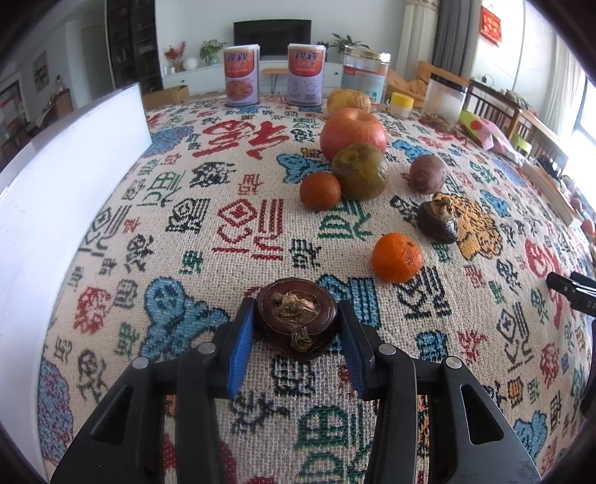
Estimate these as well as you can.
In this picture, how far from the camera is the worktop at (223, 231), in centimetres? 16 cm
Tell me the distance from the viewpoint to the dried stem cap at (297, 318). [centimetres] 10 cm
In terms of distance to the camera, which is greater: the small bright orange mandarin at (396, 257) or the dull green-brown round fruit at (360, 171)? the dull green-brown round fruit
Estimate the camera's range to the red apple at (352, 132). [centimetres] 19 cm
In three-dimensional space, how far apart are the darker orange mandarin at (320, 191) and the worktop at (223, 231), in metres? 0.08 m
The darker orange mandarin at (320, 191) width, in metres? 0.03 m
